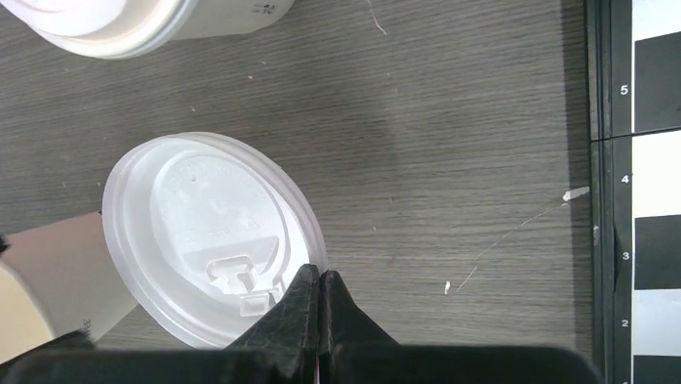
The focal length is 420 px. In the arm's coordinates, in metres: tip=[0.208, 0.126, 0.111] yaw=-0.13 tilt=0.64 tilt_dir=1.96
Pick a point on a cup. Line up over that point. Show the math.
Cup: at (50, 291)
Going straight down, the gripper lands at: (384, 203)
Offset right in the image ≈ -0.142 m
Offset up in the image ≈ -0.033 m
Image right, in the arm's axes = (cos(yaw), sin(yaw)) = (cos(-0.13), sin(-0.13)) = (0.992, -0.130)
Image up, in the arm's axes = (-sin(yaw), cos(yaw)) = (0.130, 0.992)
Move = offset right · image right + offset up · image up = -0.142 · (0.992, -0.130) + (-0.033) · (0.130, 0.992) = (-0.145, -0.014) m
Target = tip + move = (0.208, 0.126) + (-0.145, -0.014) = (0.063, 0.112) m
Distance to move = √((-0.145)² + (-0.014)²) = 0.146 m
Lined up already (within 0.02 m)? 0.146 ≥ 0.02, so no
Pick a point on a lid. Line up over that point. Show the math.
Lid: at (214, 234)
Going straight down, the gripper lands at: (384, 203)
Offset right in the image ≈ -0.047 m
Offset up in the image ≈ 0.008 m (measured in the arm's xy plane; from this camera angle, the point appears below the landing spot)
Image right, in the arm's axes = (cos(yaw), sin(yaw)) = (cos(-0.13), sin(-0.13)) = (0.992, -0.130)
Image up, in the arm's axes = (-sin(yaw), cos(yaw)) = (0.130, 0.992)
Move = offset right · image right + offset up · image up = -0.047 · (0.992, -0.130) + 0.008 · (0.130, 0.992) = (-0.046, 0.014) m
Target = tip + move = (0.208, 0.126) + (-0.046, 0.014) = (0.162, 0.140) m
Distance to move = √((-0.046)² + 0.014²) = 0.048 m
Lined up already (within 0.02 m)? 0.048 ≥ 0.02, so no
